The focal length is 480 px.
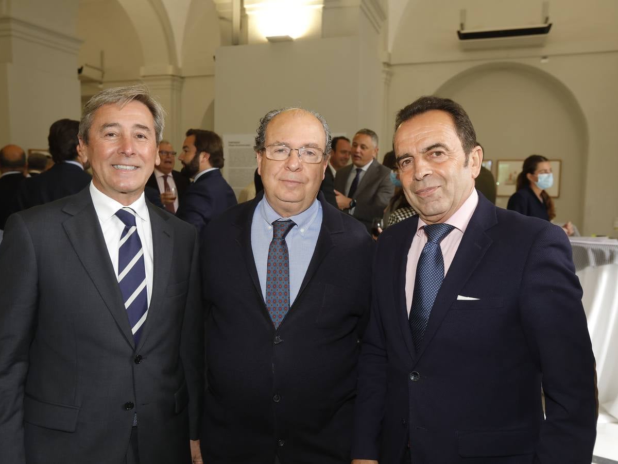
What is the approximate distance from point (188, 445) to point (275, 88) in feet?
17.3

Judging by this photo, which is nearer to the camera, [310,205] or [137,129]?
[137,129]

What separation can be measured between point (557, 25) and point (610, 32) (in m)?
0.92

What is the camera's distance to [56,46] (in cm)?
709

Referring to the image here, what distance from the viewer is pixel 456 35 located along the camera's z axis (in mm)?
10076

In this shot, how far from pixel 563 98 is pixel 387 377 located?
10338 mm

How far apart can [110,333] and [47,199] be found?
2109 mm

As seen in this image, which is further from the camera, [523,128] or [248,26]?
[523,128]

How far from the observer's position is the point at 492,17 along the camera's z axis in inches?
389

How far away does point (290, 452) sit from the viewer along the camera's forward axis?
175 cm

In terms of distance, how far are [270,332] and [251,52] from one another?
541 cm

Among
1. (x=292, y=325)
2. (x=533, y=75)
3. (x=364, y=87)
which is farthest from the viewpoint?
(x=533, y=75)

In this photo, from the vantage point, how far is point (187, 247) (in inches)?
70.8

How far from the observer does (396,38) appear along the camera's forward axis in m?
10.3

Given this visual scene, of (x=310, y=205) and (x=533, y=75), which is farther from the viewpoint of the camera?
(x=533, y=75)

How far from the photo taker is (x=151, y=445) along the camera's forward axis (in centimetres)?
159

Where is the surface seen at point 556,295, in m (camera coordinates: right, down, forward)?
(0.70, 0.18, 1.38)

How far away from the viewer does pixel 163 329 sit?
1613 millimetres

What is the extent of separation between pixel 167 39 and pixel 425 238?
35.6 feet

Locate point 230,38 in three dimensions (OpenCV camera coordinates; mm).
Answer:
(-1094, -2688, 6599)

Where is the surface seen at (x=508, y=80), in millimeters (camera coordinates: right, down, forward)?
(4296, -3278, 10441)

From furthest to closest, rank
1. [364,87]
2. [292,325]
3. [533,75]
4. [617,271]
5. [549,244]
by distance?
[533,75] > [364,87] > [617,271] > [292,325] > [549,244]

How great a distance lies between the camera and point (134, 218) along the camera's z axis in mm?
1660
